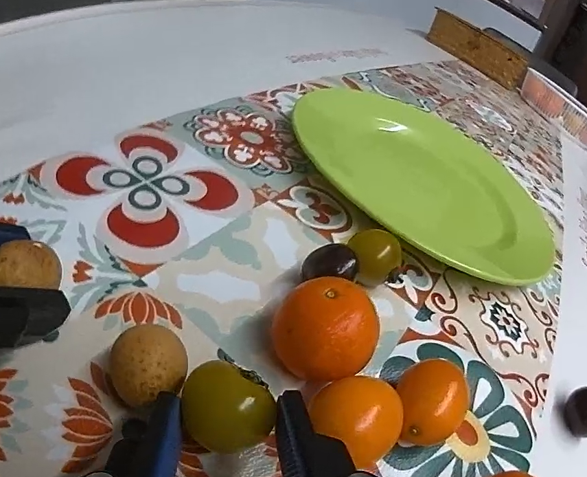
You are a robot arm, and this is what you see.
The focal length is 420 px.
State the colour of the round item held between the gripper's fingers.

The item between the gripper's fingers is olive green.

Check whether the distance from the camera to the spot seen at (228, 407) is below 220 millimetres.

Yes

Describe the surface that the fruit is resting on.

The fruit is resting on a surface covered with a colourful floral and tile-like pattern.

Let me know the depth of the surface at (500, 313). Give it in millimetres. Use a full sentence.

The distance between the lens and the surface at (500, 313) is 230 millimetres.

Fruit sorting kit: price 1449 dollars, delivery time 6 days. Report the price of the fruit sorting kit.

The fruit sorting kit is priced at 1449 dollars.

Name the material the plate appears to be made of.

Probably smooth plastic

